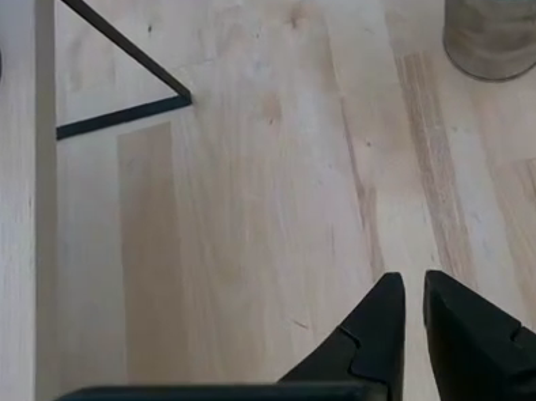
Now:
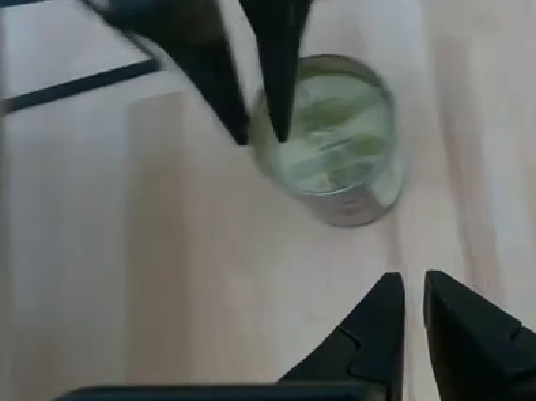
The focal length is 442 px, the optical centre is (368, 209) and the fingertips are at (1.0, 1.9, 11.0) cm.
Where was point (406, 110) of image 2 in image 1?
[377, 118]
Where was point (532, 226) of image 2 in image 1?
[503, 221]
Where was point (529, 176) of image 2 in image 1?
[497, 174]
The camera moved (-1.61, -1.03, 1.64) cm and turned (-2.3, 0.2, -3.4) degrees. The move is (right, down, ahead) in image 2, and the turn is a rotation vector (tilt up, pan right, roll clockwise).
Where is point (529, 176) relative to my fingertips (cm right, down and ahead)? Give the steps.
Match in image 1: (497, 174)
Lens distortion: small
With the camera's turn undone = (497, 174) rotated by (2.3, -0.2, 3.4) degrees = (498, 164)
Parallax in x = 498 - 529 = -31 px
Pixels from centre = 498 - 368 = 130 px
Depth = (focal length * move right - pixels from centre * move ahead) / parallax = (442 * (-1.61) - 130 * 1.64) / (-31) = (-711.62 - 213.2) / (-31) = -924.82 / (-31) = 29.8 cm
Right of the camera ~ 11.0 cm
Down from the camera ~ -2.3 cm
From the fingertips = (right, down, depth) - fingertips = (11.0, -2.3, 29.8) - (1.0, 1.9, 11.0) = (10.0, -4.2, 18.8) cm
If I closed now, would that point be between the fingertips? no
